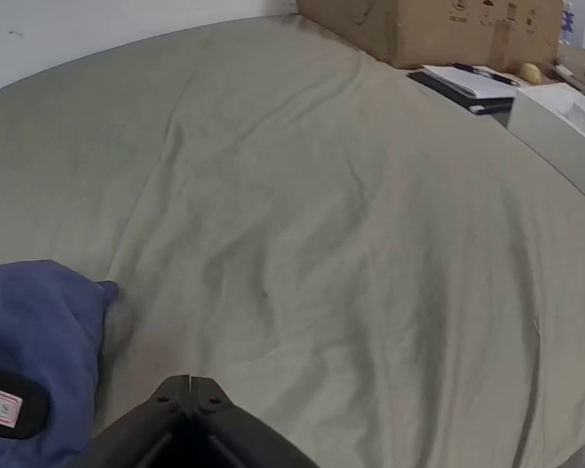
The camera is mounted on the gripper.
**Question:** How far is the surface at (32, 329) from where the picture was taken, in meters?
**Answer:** ~0.161m

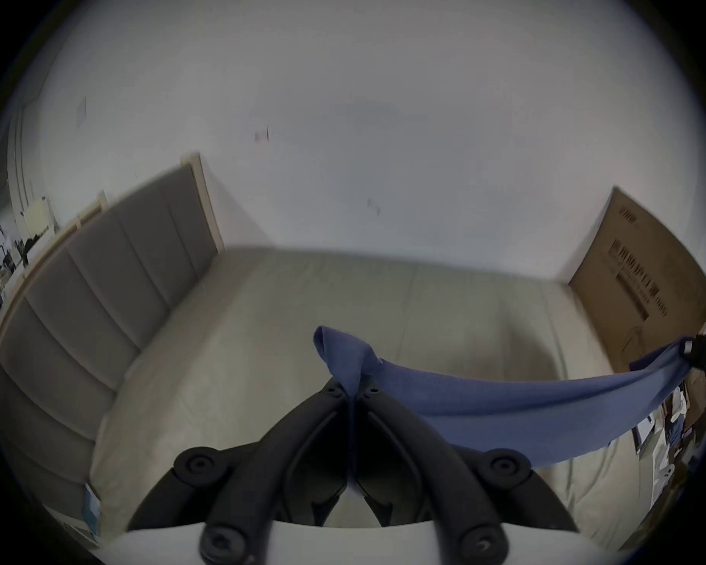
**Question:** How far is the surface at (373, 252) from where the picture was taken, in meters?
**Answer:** ~0.717m

